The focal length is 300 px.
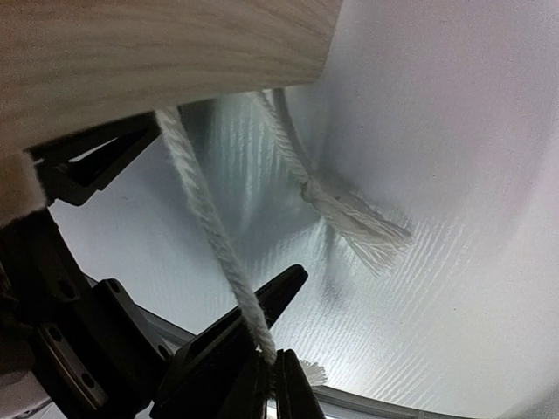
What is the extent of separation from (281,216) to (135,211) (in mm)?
100

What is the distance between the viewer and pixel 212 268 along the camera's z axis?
177 millimetres

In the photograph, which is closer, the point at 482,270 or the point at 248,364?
the point at 248,364

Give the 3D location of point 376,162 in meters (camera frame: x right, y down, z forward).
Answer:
(0.042, -0.019, 0.116)

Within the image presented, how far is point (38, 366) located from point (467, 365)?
0.222m

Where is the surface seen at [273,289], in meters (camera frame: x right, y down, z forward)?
(0.000, 0.031, 0.116)

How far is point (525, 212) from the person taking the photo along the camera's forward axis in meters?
0.099

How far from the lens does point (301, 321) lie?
0.565 feet

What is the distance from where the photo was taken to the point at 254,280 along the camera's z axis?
0.552 feet

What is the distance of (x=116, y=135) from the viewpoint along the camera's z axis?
11.3 cm

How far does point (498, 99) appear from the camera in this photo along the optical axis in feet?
0.282

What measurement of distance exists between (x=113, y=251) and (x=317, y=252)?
0.531ft

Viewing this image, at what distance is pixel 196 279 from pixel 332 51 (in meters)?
0.154

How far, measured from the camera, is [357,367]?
17.7 centimetres

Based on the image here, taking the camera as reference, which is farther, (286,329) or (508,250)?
(286,329)

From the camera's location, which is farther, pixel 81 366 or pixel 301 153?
pixel 301 153

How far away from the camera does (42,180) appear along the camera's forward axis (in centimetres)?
9.9

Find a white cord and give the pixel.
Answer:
(205,227)
